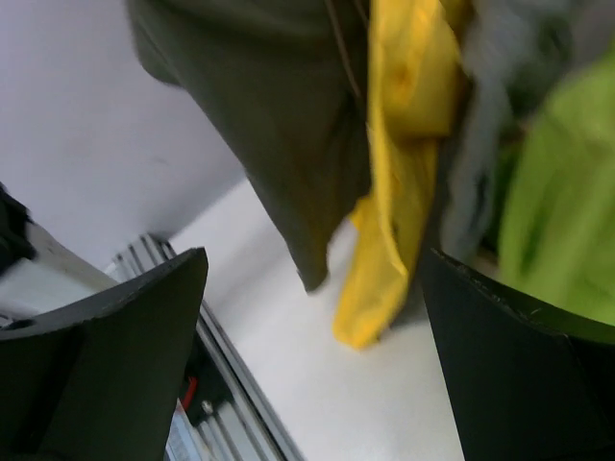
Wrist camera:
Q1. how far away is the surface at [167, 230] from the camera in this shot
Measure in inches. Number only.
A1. 30.3

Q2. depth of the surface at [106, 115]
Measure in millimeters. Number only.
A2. 574

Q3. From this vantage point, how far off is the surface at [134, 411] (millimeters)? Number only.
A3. 95

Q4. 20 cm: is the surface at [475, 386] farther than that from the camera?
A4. no

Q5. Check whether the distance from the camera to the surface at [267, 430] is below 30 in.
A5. yes

